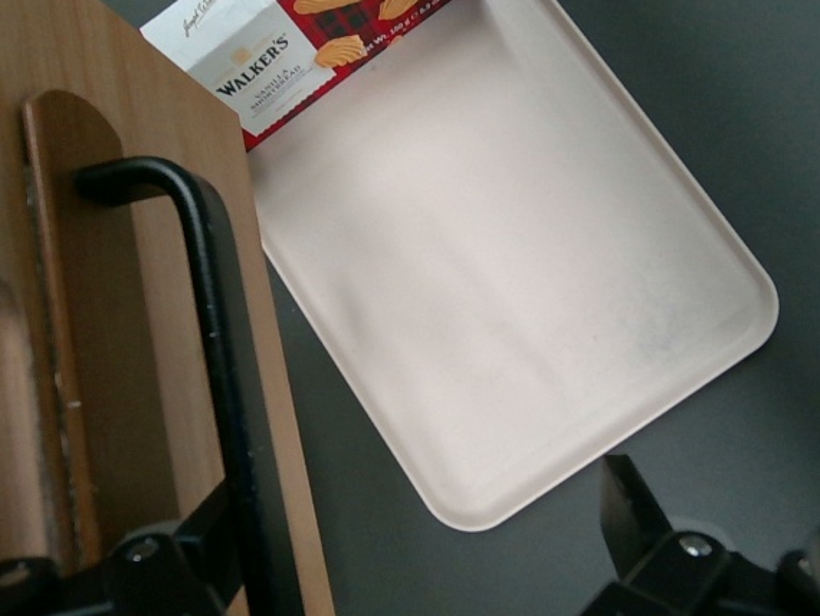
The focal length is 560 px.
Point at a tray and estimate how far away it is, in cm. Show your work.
Location: (502, 259)
Endpoints: (360, 69), (630, 435)
Size in pixels = √((630 - 360)² + (435 - 69)²) = 455 px
Actual size ≈ 31.8 cm
Distance from the camera = focal length × actual size / size in pixels = 560 × 31.8 / 455 = 39.1 cm
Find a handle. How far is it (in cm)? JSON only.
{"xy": [216, 346], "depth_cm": 11.8}
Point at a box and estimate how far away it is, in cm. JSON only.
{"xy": [318, 15], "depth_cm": 33.9}
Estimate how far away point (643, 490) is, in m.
0.118
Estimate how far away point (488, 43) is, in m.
0.395
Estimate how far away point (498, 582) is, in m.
0.370
